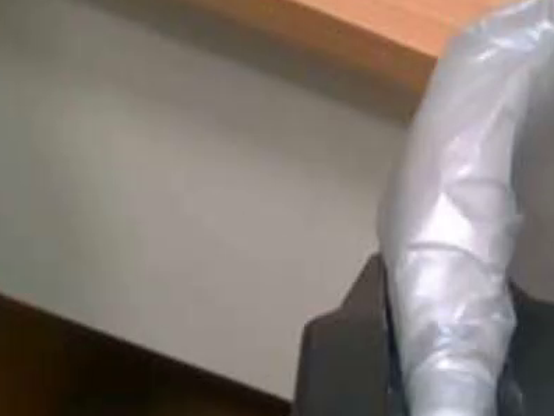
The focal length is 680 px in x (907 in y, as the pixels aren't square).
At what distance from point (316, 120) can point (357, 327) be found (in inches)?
7.44

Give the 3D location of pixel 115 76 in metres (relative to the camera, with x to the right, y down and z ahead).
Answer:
(-0.069, -0.043, 0.312)

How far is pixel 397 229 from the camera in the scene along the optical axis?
0.400 ft

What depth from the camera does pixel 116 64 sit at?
311 millimetres

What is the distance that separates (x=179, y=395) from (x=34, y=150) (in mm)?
331

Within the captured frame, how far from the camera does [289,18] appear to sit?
0.284 meters

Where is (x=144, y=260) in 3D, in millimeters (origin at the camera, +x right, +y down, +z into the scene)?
(-63, 20, 343)

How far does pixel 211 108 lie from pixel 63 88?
67 mm

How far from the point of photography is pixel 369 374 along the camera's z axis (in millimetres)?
105

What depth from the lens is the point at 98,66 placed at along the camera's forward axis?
12.30 inches

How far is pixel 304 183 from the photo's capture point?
1.025 feet

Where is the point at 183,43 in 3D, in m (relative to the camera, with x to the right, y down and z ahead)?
(-0.038, -0.052, 0.300)

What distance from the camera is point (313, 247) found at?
1.058 feet

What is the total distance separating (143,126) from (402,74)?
4.66 inches

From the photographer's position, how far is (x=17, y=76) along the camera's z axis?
323mm

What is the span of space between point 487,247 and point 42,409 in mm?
498

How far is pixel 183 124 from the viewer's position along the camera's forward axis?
0.314 m
